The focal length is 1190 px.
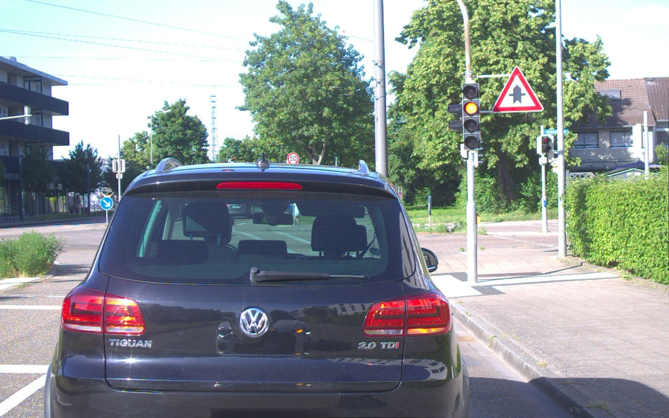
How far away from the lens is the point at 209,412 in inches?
186

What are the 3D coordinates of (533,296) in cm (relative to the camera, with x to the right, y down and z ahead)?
(284, 128, 1683)

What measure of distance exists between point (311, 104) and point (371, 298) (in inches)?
2478

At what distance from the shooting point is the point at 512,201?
51.7m

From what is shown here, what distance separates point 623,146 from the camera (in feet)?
233

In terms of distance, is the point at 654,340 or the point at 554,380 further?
the point at 654,340

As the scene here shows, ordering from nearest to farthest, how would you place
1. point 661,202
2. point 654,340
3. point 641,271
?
point 654,340 → point 661,202 → point 641,271

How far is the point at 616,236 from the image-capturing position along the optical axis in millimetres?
20339

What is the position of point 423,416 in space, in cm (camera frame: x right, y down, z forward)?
(36, 84, 475)

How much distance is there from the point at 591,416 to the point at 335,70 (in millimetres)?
63344

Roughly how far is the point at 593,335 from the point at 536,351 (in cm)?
128

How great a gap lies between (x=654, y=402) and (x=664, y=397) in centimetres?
20

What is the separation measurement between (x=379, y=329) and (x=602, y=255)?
17665 mm

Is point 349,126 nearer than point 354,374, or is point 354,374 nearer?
point 354,374

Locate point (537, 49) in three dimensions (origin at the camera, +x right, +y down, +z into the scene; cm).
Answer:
(848, -638, 4938)

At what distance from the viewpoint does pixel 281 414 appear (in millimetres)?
4672

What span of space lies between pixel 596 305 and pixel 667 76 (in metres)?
64.7

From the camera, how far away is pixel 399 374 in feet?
15.4

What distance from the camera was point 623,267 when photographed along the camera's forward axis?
69.2ft

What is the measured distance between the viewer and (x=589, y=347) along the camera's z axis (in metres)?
11.1

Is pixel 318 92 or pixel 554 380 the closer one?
pixel 554 380

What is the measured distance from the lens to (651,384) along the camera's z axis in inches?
349

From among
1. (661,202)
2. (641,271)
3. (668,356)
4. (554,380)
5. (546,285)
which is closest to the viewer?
(554,380)
